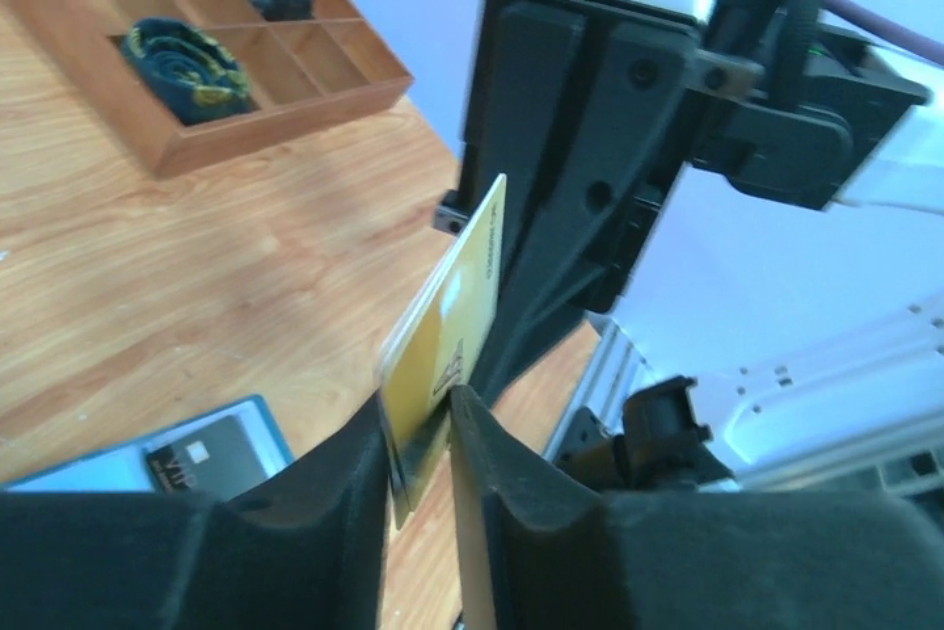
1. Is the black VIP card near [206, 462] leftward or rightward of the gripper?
Left
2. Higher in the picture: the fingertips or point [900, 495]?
The fingertips
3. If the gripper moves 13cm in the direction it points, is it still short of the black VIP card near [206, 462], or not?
No
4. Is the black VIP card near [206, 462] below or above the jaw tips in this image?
Below
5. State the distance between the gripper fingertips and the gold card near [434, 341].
Roughly 3.1cm
